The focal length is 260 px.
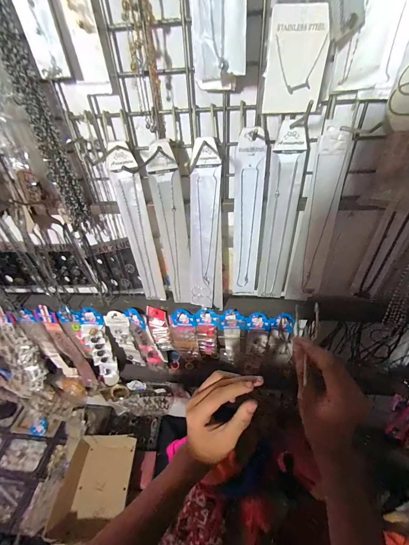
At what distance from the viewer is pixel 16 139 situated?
0.328m

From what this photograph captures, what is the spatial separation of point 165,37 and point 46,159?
20.4cm

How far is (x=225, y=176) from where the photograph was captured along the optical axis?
363 millimetres

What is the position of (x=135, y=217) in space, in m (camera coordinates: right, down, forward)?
(-0.106, -0.084, 0.399)

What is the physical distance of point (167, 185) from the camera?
1.123 ft

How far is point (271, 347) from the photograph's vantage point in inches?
20.95

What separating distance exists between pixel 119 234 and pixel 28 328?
1.112ft

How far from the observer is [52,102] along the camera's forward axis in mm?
317

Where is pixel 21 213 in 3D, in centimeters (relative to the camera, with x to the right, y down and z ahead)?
(-29.0, -9.3, 41.1)

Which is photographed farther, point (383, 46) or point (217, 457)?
point (217, 457)

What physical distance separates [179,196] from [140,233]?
0.100 metres

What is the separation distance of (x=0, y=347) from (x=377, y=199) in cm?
83.1

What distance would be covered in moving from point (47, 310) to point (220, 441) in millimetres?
430

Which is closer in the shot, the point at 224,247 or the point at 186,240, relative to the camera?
the point at 186,240

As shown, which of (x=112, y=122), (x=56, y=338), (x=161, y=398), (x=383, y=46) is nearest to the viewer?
(x=383, y=46)

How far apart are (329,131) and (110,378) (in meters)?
0.701

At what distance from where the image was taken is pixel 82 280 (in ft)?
1.735

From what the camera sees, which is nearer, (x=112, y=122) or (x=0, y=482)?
(x=112, y=122)

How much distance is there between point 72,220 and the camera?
1.291 feet

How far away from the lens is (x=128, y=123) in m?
0.333

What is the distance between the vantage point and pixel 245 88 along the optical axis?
30.2 cm

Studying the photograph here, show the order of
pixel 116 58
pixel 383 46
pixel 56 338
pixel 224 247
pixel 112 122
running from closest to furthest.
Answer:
pixel 383 46, pixel 116 58, pixel 112 122, pixel 224 247, pixel 56 338

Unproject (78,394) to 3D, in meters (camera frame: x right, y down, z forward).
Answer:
(-0.351, 0.341, 0.724)
